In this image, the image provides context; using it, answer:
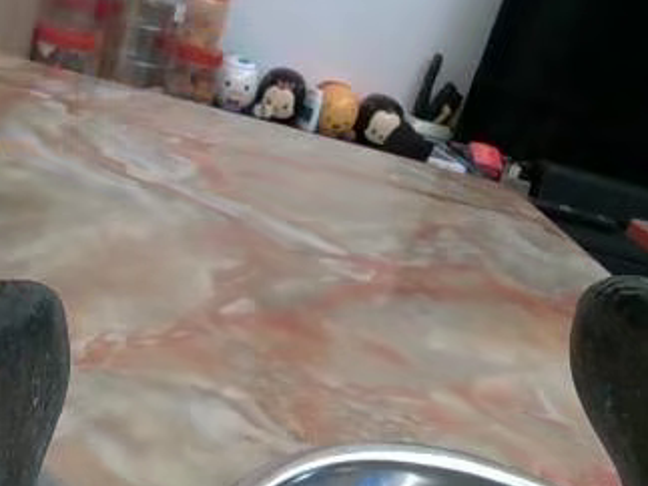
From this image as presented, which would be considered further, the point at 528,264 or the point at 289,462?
the point at 528,264

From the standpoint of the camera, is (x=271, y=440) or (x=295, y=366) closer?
(x=271, y=440)

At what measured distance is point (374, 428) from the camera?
0.353 meters

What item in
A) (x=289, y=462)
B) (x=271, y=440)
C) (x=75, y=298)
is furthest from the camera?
(x=75, y=298)

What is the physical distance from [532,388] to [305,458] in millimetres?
246

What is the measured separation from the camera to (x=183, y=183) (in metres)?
0.603

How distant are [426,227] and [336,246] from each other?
136 mm

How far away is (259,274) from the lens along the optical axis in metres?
0.482

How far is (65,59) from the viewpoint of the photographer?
1.362 meters

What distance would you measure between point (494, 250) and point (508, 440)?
0.312 m

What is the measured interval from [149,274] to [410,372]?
147 millimetres

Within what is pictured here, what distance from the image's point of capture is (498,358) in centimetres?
46.9

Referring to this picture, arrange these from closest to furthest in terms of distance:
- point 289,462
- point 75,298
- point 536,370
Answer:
1. point 289,462
2. point 75,298
3. point 536,370

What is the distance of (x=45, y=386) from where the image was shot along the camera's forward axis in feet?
0.308

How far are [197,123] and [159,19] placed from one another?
74.3 centimetres

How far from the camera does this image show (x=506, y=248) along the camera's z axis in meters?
0.692

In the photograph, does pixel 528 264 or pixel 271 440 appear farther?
pixel 528 264

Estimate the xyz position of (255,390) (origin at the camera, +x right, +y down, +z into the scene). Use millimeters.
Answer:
(-30, 65, 354)

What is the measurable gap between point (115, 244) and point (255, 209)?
0.489 ft

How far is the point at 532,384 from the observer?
0.447 m

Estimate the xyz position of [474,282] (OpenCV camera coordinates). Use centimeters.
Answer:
(10.5, 2.9, 58.2)

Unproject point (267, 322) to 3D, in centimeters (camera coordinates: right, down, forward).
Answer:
(-3.0, 4.2, 42.3)

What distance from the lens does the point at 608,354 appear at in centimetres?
9.6
